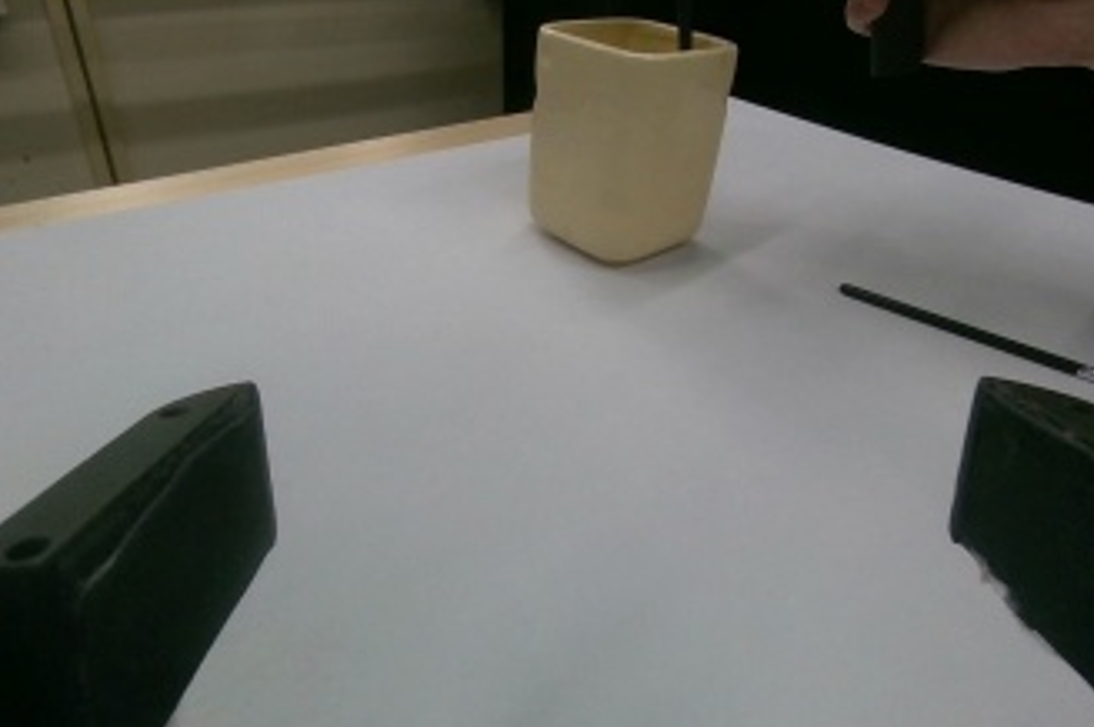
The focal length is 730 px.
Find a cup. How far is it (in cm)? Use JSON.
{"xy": [632, 95], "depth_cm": 33.9}
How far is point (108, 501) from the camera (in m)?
0.06
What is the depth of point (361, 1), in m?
1.54
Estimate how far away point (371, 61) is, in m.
1.62
